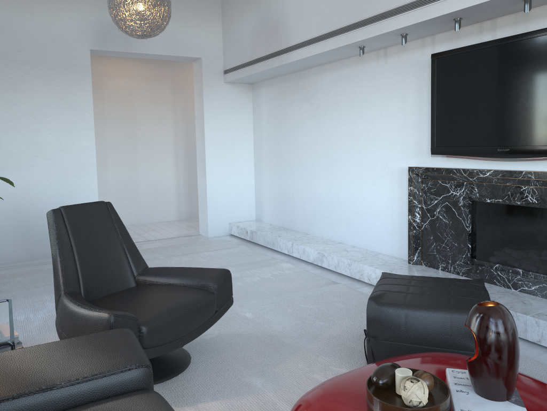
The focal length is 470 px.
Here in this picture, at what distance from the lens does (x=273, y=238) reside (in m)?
4.99

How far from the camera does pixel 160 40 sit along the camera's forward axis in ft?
17.7

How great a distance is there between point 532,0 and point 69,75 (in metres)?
4.26

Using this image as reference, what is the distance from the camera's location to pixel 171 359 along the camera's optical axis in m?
2.39

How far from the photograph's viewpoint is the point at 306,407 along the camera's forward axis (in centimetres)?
152

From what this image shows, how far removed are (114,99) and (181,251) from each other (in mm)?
2837

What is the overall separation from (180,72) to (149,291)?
17.3 ft

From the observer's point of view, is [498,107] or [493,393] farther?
[498,107]

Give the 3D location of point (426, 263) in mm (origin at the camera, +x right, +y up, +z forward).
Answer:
(1174, -588, 3644)

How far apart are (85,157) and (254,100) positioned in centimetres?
213

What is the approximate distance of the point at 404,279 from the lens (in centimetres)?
254

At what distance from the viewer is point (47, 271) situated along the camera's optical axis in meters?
4.38

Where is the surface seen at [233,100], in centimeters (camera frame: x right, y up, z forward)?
(-50, 107, 590)

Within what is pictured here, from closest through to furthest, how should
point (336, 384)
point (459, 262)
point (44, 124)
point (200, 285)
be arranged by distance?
point (336, 384), point (200, 285), point (459, 262), point (44, 124)

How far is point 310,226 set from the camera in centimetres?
505

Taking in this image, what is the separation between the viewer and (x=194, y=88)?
5.93 meters

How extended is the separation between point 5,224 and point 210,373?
11.3 ft

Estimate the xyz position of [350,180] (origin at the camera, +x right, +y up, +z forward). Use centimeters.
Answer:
(72, 5, 443)

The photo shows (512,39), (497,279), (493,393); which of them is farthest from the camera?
(497,279)

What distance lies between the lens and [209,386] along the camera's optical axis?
2175 mm

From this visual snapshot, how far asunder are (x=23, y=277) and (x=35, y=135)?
149 cm

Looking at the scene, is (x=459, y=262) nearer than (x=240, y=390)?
No
